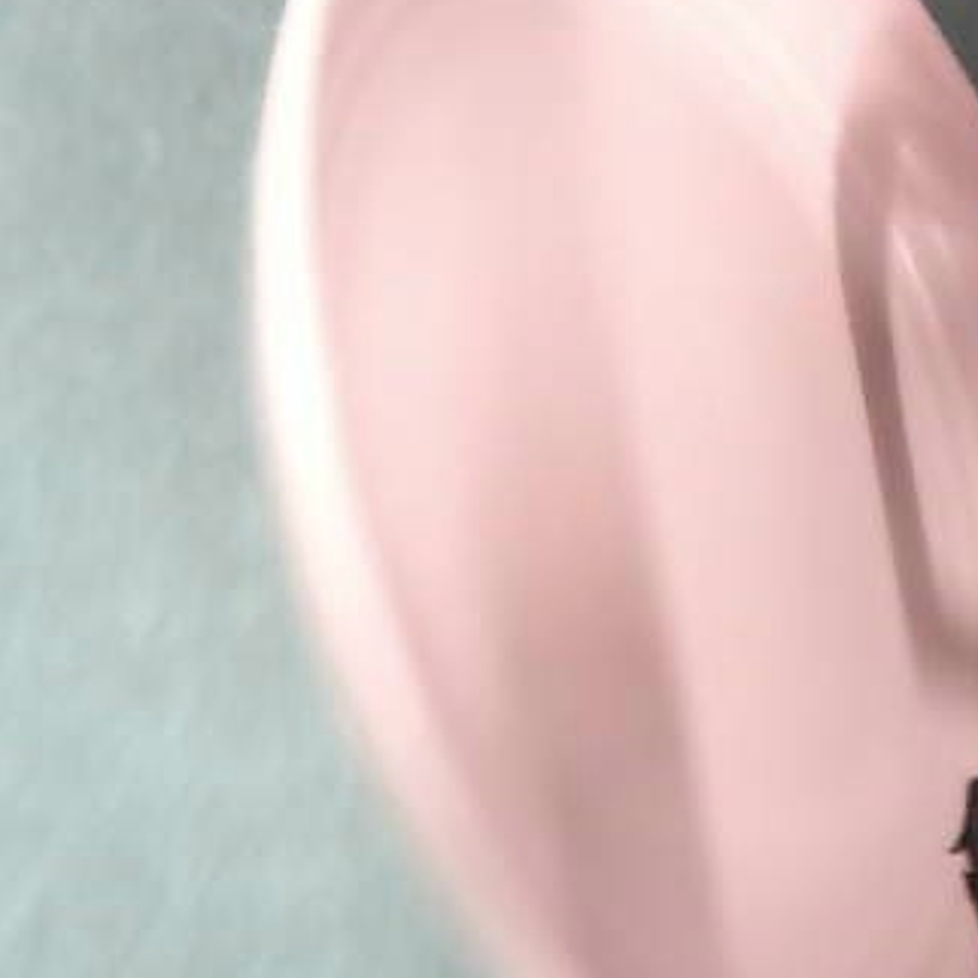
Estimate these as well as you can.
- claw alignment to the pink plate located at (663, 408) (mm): right 33, up 6
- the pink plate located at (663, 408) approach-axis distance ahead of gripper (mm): 108
